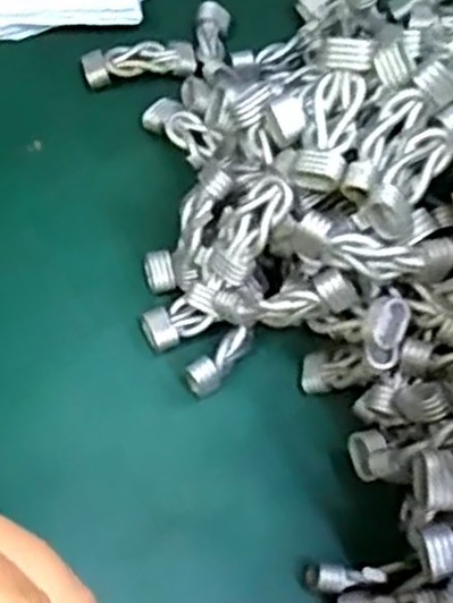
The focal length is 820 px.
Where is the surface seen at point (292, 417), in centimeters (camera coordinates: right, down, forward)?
(2.2, 4.1, 29.2)

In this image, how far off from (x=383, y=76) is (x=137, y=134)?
4.25 inches

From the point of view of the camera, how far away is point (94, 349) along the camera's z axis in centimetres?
28.6

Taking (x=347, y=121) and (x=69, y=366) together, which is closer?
(x=347, y=121)

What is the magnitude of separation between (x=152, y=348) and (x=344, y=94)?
0.11 metres

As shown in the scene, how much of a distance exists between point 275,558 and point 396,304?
92mm

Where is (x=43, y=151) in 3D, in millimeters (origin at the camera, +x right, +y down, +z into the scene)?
(-72, -59, 314)

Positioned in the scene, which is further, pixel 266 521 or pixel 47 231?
pixel 47 231

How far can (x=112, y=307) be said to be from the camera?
0.29 metres

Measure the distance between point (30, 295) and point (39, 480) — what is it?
0.226 feet

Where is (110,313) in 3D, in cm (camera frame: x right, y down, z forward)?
(-4.2, 0.4, 29.2)

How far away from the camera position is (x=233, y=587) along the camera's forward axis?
10.40 inches

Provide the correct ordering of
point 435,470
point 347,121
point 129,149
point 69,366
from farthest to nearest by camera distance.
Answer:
point 129,149 → point 69,366 → point 347,121 → point 435,470

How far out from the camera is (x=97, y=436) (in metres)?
0.27

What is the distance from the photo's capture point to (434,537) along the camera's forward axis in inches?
9.21

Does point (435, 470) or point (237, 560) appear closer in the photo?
point (435, 470)

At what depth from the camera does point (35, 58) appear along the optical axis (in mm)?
328

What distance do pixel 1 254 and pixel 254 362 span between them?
0.333 feet

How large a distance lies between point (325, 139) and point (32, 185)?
11.8cm

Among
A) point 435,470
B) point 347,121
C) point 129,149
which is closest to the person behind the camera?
point 435,470

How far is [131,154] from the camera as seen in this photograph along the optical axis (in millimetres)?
318

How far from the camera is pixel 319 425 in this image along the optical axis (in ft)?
0.96

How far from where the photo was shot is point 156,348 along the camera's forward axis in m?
0.29
